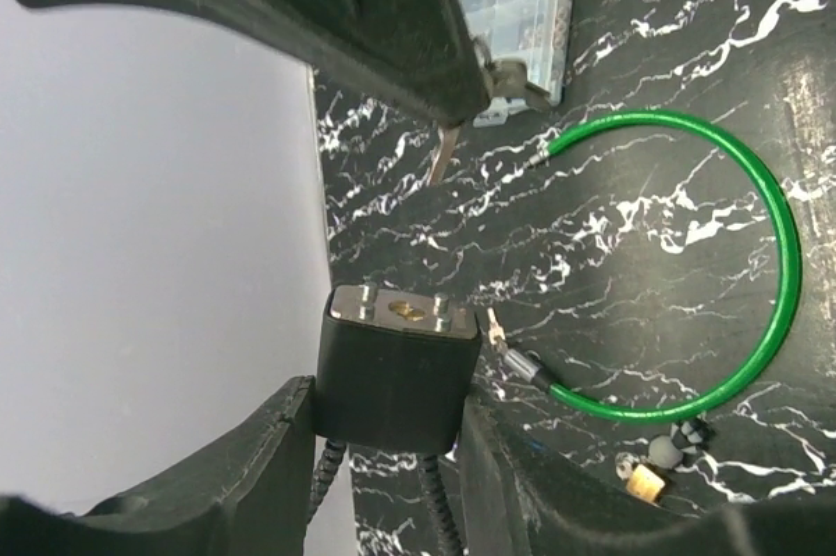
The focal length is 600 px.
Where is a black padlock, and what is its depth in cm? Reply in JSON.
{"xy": [398, 344], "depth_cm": 12.2}
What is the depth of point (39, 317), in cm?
64.7
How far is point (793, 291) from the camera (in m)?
0.444
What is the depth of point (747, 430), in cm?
47.1
